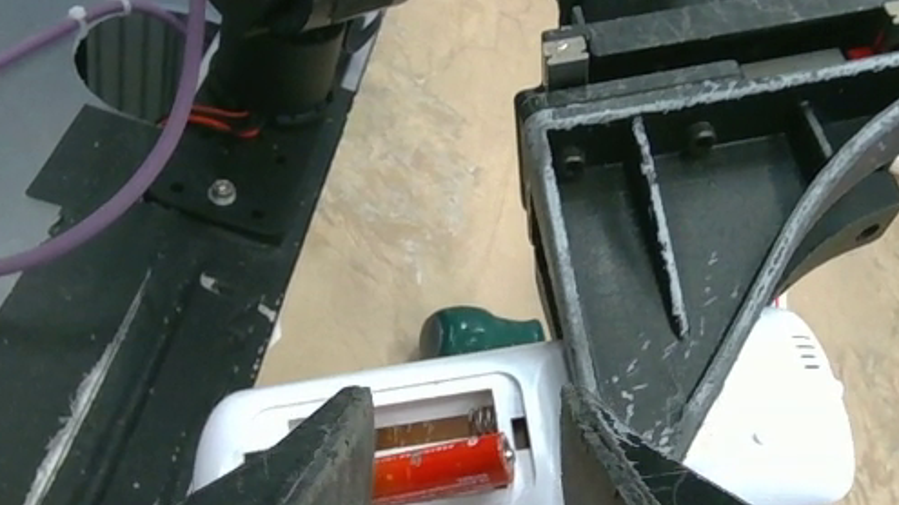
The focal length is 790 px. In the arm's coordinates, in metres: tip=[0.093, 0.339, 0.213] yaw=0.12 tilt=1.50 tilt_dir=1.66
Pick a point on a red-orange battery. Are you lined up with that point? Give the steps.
Red-orange battery: at (460, 467)
Spot straight below the gripper: (442, 441)
Offset right in the image ≈ 0.003 m
Offset up in the image ≈ -0.005 m
Image right, in the arm's axes = (cos(yaw), sin(yaw)) = (cos(0.12), sin(0.12)) = (0.993, 0.120)
Image up, in the arm's axes = (-sin(yaw), cos(yaw)) = (-0.120, 0.993)
Move = offset right × image right + offset up × image up = 0.003 × (0.993, 0.120) + (-0.005) × (-0.120, 0.993) = (0.004, -0.005) m
New position = tip + move = (0.093, 0.339) + (0.004, -0.005) = (0.097, 0.334) m
Length of the move = √(0.004² + (-0.005)²) = 0.006 m
Lined up (within 0.02 m)? 0.006 < 0.02, so yes
